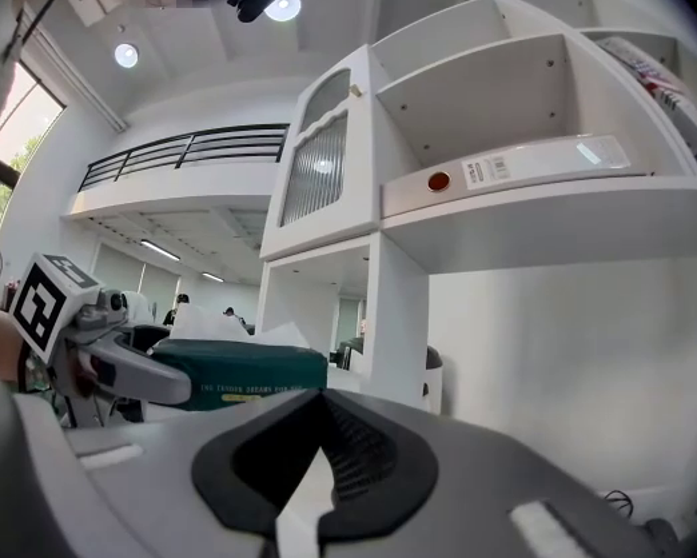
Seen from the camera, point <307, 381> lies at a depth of 6 in.
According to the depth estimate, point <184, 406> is 4 in from the camera.
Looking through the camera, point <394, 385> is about 10 in away.
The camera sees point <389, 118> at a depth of 15 in.
